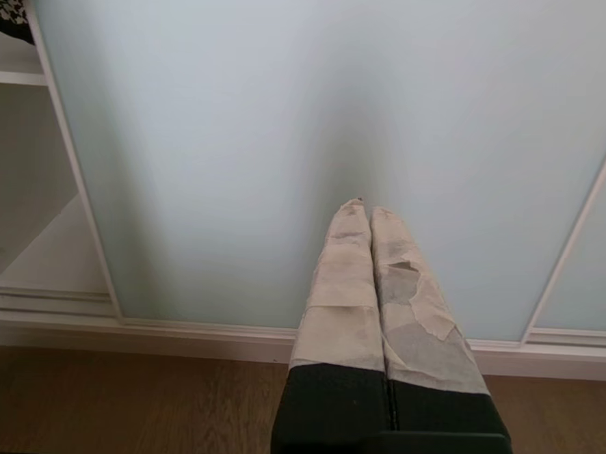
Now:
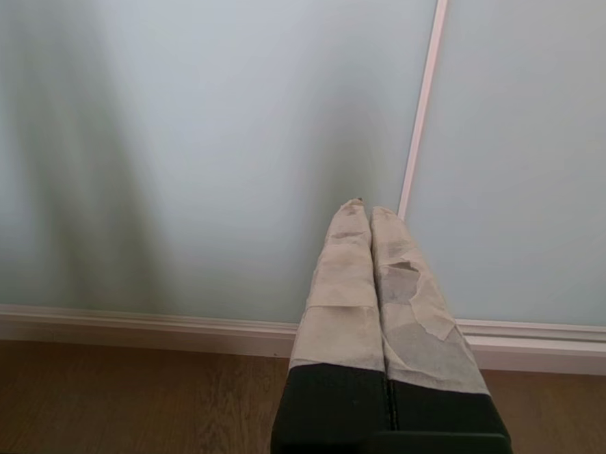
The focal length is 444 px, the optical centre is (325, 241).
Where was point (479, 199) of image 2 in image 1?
[483, 202]
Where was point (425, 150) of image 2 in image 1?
[429, 152]
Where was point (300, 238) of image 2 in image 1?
[301, 242]
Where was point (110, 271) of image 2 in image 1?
[107, 275]
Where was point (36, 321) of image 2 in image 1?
[32, 326]
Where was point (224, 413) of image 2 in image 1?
[222, 420]
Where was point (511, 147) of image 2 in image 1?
[516, 148]
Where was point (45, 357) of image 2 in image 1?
[41, 363]
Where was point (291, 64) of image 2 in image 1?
[292, 64]
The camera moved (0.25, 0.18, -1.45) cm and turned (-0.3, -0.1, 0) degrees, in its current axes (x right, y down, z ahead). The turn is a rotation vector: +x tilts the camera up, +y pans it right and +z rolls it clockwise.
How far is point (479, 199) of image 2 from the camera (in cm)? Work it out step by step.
Same point in image 1: (483, 202)
Lens distortion: small
Without the rotation = (483, 202) rotated by (0.3, 0.1, 0) degrees = (484, 200)
Shift in x = 484 - 479 = 5 px, too small to triangulate
Depth by eye ≈ 69.2 cm
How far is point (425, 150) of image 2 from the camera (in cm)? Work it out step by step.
Same point in image 1: (429, 152)
Lens distortion: small
Without the rotation = (429, 152) rotated by (0.3, 0.1, 0) degrees = (430, 150)
Shift in x = 430 - 425 = 5 px, too small to triangulate
Depth by eye ≈ 64.7 cm
